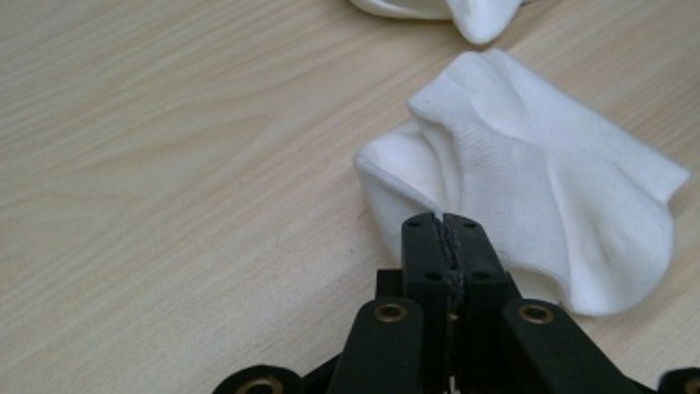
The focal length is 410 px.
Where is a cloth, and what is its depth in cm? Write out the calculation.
Pixel: (503, 157)
Opposite edges: (403, 124), (654, 286)
Span in the image = sqrt((654 - 403)^2 + (286 - 124)^2) = 299 px
True span ≈ 9.1 cm
Distance from the camera = focal length * true span / span in the image = 410 * 9.1 / 299 = 12.5 cm
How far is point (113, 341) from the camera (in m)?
0.125
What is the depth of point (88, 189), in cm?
15.0
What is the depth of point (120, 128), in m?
0.163
